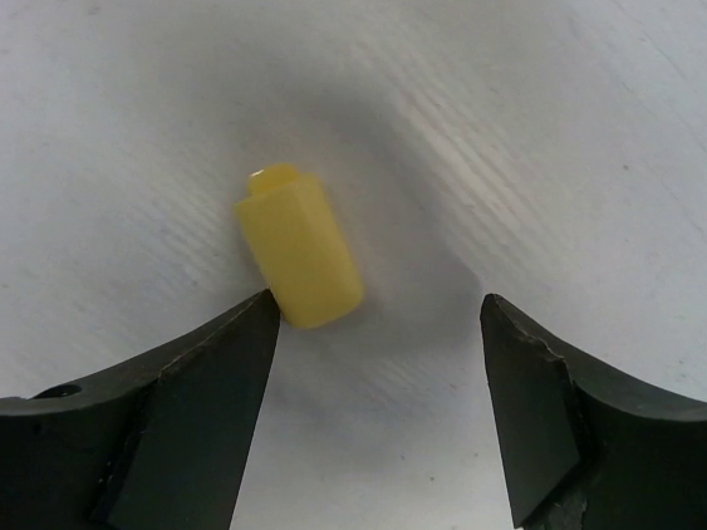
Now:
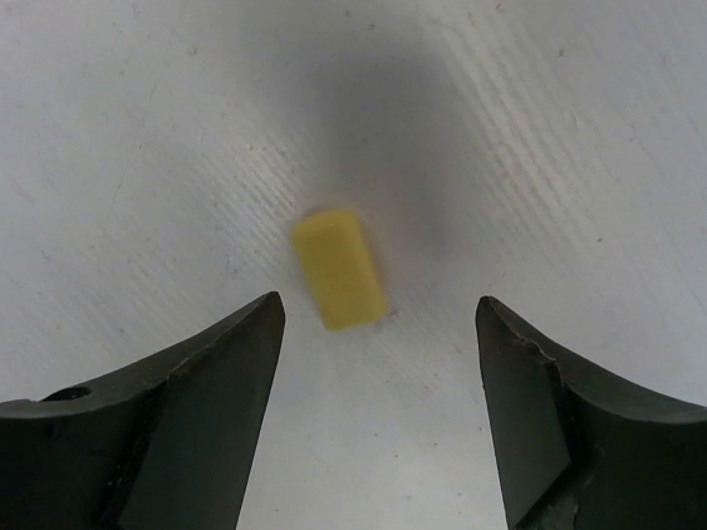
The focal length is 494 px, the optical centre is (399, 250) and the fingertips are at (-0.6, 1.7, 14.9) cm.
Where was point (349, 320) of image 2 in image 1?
[324, 313]
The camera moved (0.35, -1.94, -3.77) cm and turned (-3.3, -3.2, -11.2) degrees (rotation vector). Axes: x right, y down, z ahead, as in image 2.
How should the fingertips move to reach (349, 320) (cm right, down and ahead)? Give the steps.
Same point in image 1: (324, 313)
Lens distortion: small
Without the rotation = (324, 313) rotated by (3.3, 3.2, 11.2) degrees = (344, 271)
Shift in y = 271 - 320 = -49 px
Pixels from centre = 271 - 250 = 21 px
Depth = (focal length * move down - pixels from centre * move ahead) / shift = (494 * (-1.94) - 21 * (-3.77)) / (-49) = (-958.36 - (-79.17)) / (-49) = -879.19 / (-49) = 17.9 cm
Right of the camera = (x - centre x) * depth / focal length = (349 - 399) * 17.9 / 494 = -1.8 cm
Down from the camera = (y - centre y) * depth / focal length = (320 - 250) * 17.9 / 494 = 2.5 cm
From the fingertips = (right, down, depth) - fingertips = (-1.8, 2.5, 17.9) - (-0.6, 1.7, 14.9) = (-1.2, 0.8, 3.0) cm
Is that point where the fingertips would close? no
